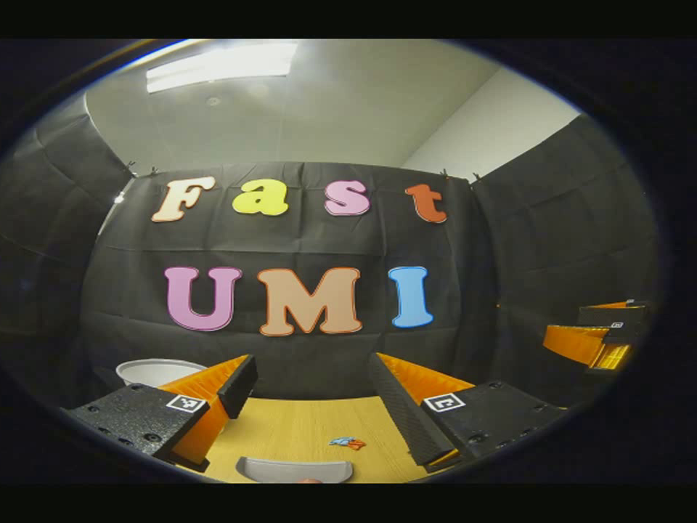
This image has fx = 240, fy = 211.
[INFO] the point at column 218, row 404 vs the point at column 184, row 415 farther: point at column 218, row 404
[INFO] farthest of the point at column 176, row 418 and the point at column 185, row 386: point at column 185, row 386
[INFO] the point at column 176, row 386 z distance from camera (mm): 65
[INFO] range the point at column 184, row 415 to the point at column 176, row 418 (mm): 3
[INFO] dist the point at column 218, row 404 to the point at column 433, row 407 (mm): 87
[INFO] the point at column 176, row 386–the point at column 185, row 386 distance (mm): 5
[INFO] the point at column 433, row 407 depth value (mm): 64
